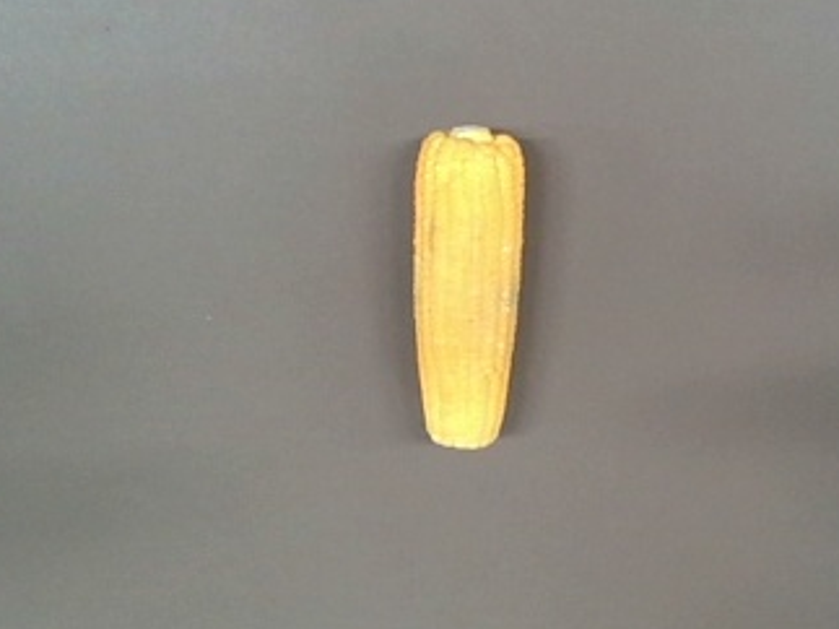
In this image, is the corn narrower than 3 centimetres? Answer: no
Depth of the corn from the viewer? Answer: Estimated at 45.1 centimetres.
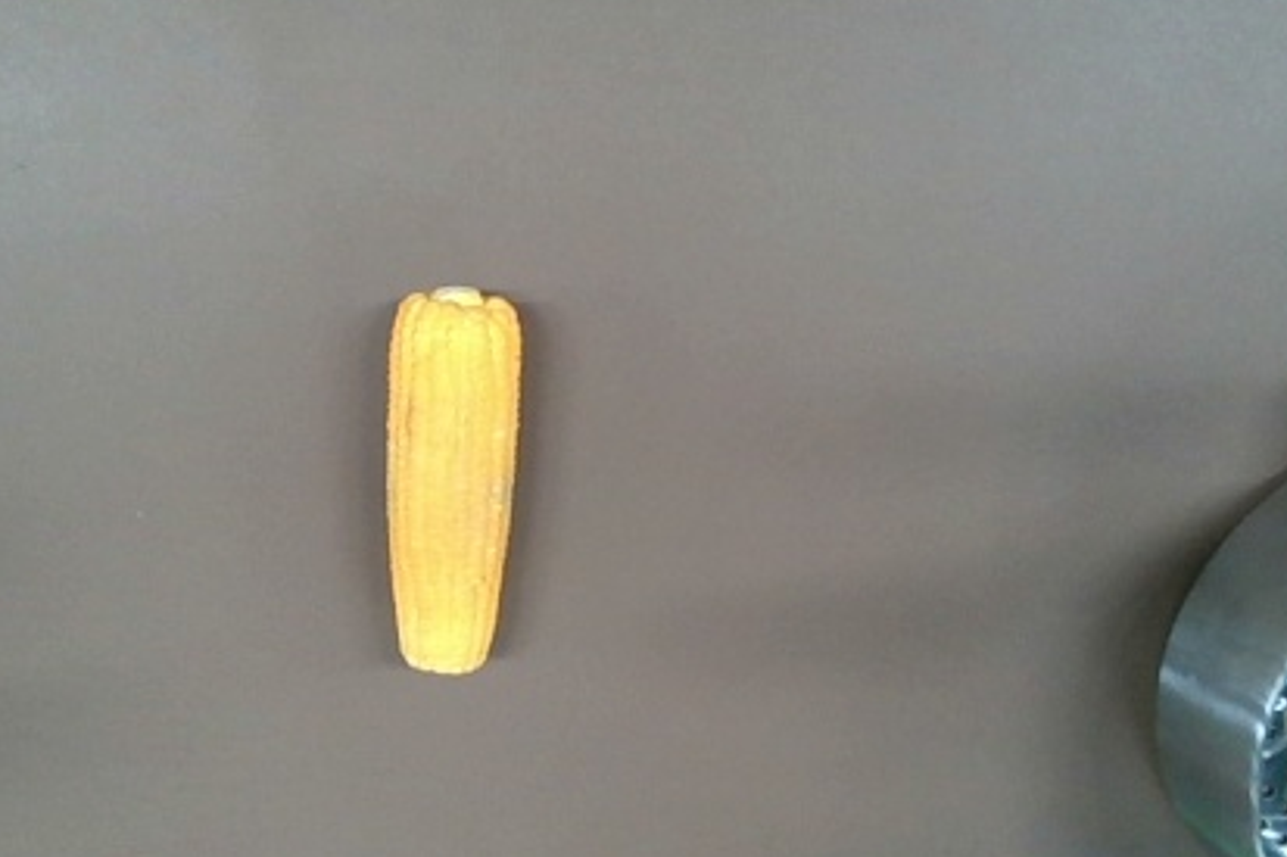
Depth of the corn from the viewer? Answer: Estimated at 45.0 centimetres.
